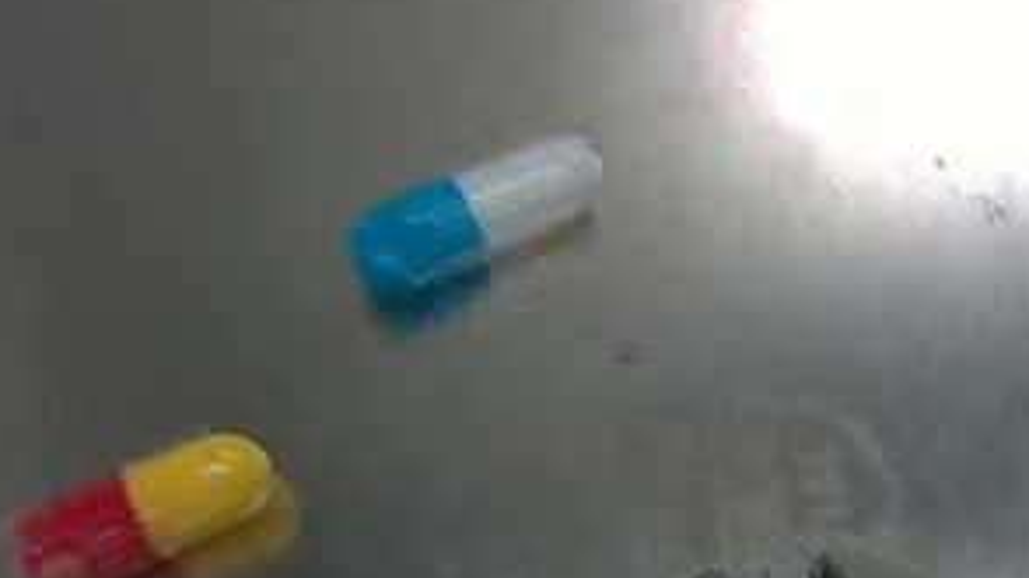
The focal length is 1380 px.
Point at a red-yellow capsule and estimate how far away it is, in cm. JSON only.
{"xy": [117, 530], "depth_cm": 10.7}
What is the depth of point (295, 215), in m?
0.12
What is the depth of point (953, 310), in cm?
11.8
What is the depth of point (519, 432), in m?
0.11
